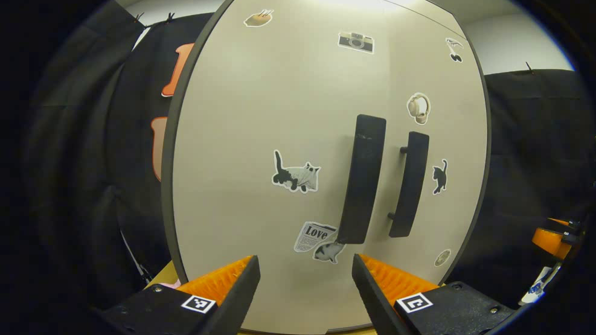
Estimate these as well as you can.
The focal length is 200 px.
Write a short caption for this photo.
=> A gripper faces a pale panel with dark handles and assorted stickers.
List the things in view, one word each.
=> Handles, stickers, gripper, markers, curtain
How far is point (x=442, y=113) away from the beige cabinet at (x=261, y=126)? No need to be exact.
=> about 256 mm
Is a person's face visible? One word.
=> No
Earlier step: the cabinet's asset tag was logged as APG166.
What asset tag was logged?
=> APG166
